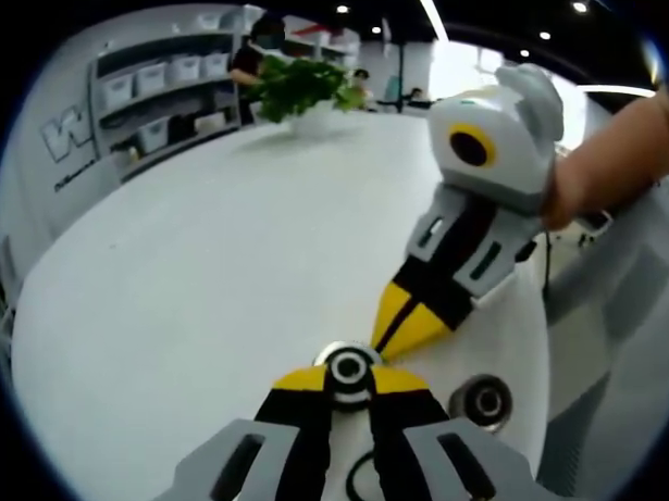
Does the photo show a small metal wheel?
yes
